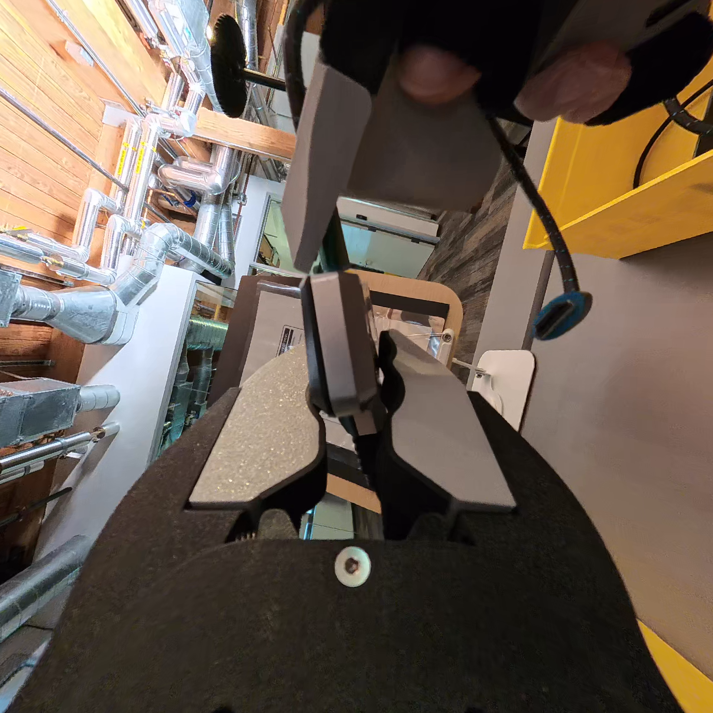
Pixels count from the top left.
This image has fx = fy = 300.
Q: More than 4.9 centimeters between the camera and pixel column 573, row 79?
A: Yes.
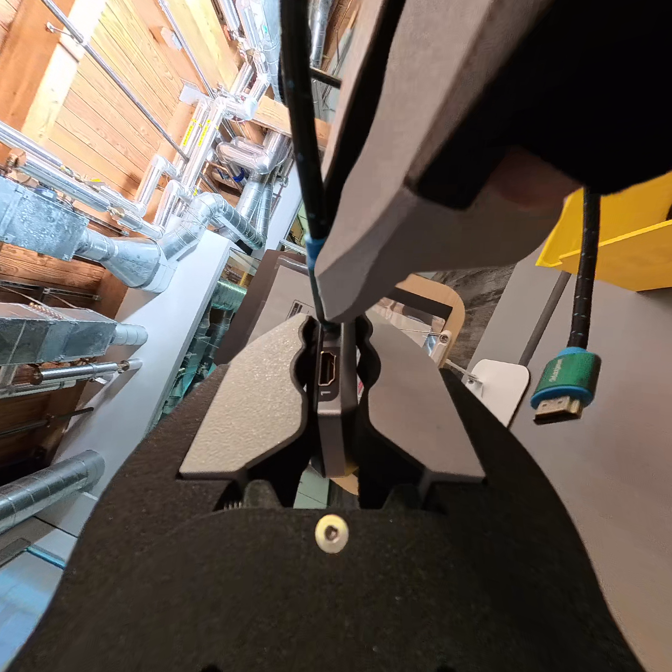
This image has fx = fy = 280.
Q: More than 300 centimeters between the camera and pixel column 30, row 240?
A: No.
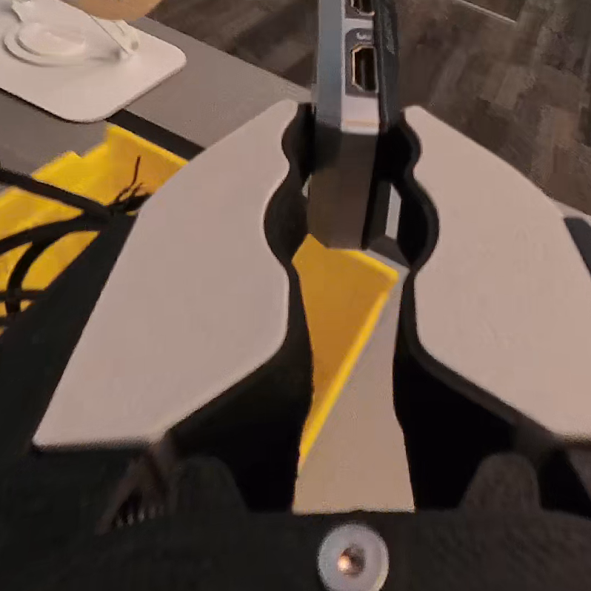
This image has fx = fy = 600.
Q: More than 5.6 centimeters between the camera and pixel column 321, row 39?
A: Yes.
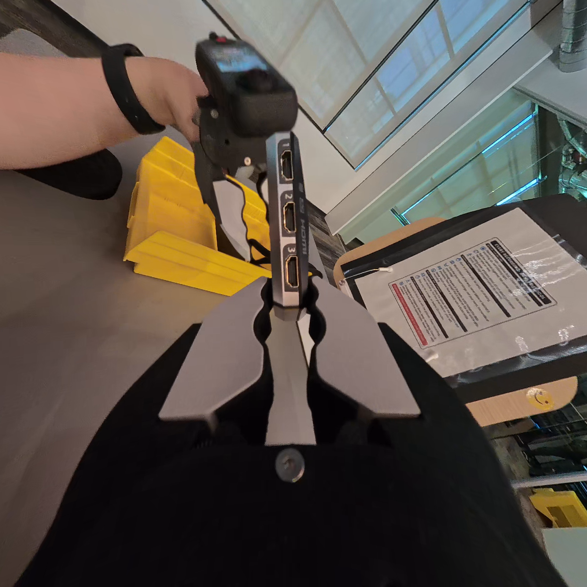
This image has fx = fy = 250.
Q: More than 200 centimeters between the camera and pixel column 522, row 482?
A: Yes.
